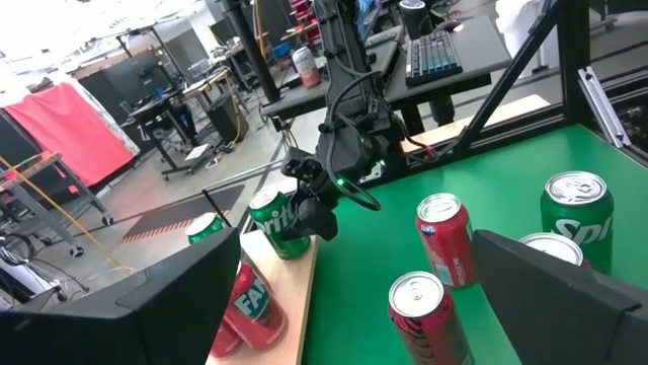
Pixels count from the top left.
> How far must the end effector travel sideways and vertically to aim directly at the red Fanta can at (423,315), in cm? Roughly is fine.
right: 8 and down: 16
> How far is the green Sprite can at (577,203) from where the fingertips are, in cm? Roughly is fine. Just the number.
33
> would 9 cm of forward travel leave the gripper short of the red Fanta can at (423,315)
yes
